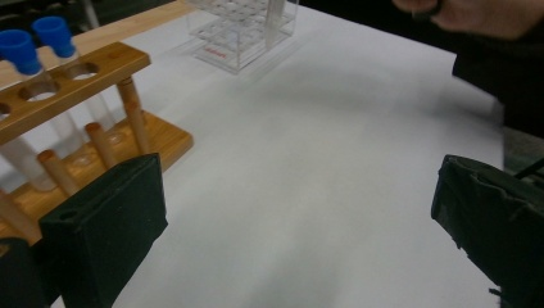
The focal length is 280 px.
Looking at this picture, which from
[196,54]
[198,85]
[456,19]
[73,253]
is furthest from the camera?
[196,54]

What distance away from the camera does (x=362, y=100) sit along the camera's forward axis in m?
0.35

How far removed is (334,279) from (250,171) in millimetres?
114

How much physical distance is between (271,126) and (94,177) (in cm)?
17.0

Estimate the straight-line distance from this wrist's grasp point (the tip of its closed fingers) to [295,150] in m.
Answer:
0.17

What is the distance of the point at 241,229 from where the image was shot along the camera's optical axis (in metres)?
0.22

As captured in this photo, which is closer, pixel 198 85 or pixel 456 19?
pixel 456 19

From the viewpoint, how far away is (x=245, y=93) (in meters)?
0.34

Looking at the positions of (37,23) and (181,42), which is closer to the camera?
(37,23)

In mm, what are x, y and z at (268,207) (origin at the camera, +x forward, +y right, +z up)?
(235, -3, -44)

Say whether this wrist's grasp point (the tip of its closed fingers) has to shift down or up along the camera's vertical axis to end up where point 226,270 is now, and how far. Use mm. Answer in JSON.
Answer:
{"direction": "down", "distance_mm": 74}

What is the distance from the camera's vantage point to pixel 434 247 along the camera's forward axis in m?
0.22

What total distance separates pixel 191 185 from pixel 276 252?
0.304 ft

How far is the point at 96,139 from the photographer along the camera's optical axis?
181 mm

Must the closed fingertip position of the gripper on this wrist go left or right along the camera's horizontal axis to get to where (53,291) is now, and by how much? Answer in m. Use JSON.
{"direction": "left", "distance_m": 0.055}

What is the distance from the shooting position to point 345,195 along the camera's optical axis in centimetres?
24.9

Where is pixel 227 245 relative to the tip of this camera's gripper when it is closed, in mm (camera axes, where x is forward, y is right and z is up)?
(95, -43, -61)

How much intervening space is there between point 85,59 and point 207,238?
0.16m

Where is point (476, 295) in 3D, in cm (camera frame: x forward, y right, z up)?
(19.8, 14.7, -10.1)

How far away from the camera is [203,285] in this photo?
0.19 m

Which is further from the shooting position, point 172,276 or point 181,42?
point 181,42

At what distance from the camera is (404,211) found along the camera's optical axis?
24.3 centimetres

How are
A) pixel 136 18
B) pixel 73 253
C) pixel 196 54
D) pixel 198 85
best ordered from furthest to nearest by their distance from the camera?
pixel 136 18, pixel 196 54, pixel 198 85, pixel 73 253

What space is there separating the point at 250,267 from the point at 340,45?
1.247 ft

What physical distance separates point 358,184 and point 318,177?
37mm

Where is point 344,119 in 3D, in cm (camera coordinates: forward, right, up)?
(32.2, 8.3, 4.0)

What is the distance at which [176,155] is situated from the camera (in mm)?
254
